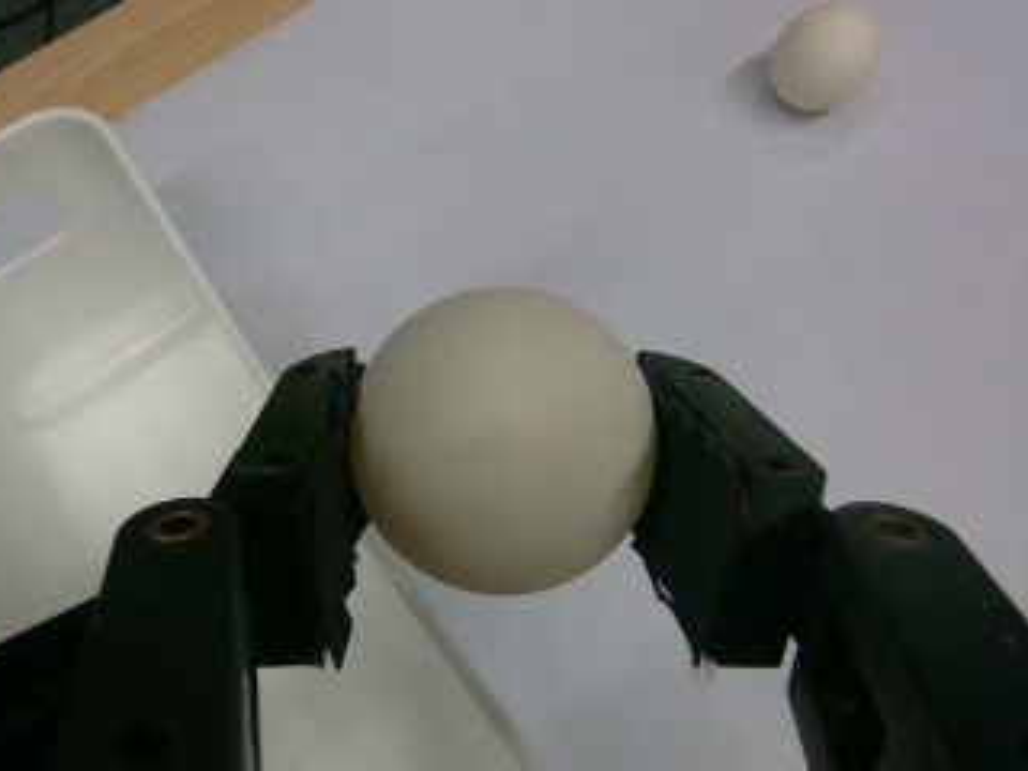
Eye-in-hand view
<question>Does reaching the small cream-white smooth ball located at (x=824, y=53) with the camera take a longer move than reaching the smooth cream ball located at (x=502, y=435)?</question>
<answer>yes</answer>
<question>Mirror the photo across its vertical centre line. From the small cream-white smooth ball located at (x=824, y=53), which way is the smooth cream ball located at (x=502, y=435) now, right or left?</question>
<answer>right</answer>
